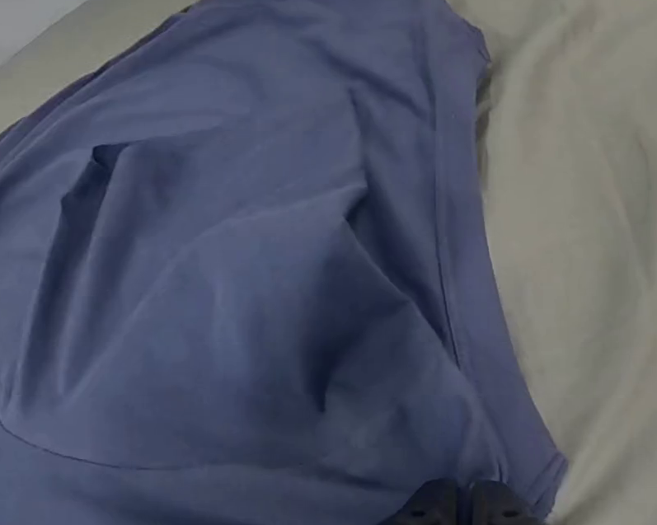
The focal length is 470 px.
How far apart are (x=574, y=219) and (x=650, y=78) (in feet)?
0.34

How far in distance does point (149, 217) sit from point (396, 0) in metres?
0.20

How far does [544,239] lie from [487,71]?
108 mm

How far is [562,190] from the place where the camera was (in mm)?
160

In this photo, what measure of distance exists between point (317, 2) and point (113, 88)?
0.18m

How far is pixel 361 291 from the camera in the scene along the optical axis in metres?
0.15

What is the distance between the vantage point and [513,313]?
14.1 cm

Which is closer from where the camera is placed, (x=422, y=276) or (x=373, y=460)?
(x=373, y=460)

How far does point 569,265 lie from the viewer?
0.14 metres

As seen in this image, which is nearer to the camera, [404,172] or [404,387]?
[404,387]

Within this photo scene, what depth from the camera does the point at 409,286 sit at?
0.509ft

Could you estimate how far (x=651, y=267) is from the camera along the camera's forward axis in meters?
0.13

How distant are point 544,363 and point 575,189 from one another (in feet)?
0.24

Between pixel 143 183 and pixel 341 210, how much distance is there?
125 mm

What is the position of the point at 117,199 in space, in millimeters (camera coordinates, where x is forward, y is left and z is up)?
(234, 111, 33)

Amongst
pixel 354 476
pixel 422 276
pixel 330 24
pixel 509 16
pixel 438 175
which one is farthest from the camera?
pixel 330 24

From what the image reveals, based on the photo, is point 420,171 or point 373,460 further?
point 420,171

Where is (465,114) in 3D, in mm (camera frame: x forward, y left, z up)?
(190, -56, 64)

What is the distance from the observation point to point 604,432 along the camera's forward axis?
10.9cm

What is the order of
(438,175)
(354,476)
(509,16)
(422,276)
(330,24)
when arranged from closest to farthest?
(354,476), (422,276), (438,175), (509,16), (330,24)

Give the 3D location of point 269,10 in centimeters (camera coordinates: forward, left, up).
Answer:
(32.5, 5.4, 18.6)

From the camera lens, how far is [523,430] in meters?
0.12

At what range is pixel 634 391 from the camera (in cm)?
11.1
